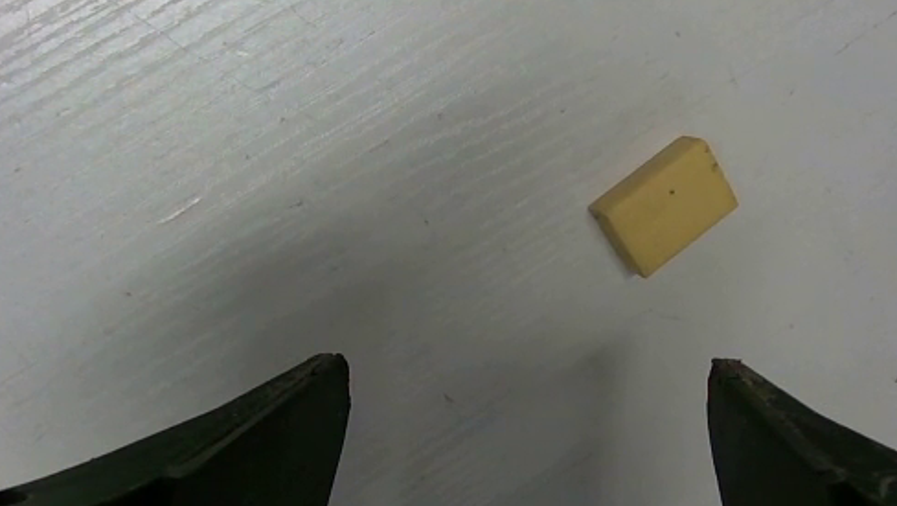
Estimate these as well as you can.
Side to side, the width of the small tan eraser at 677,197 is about 2.3cm.
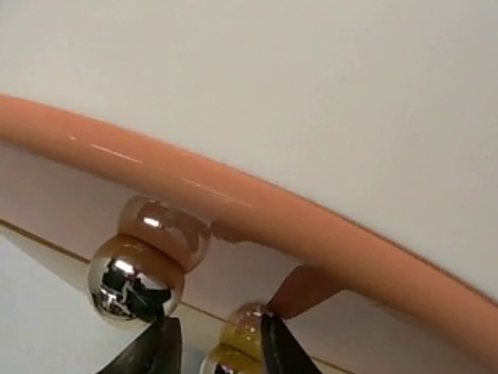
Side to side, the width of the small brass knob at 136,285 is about 2.1cm.
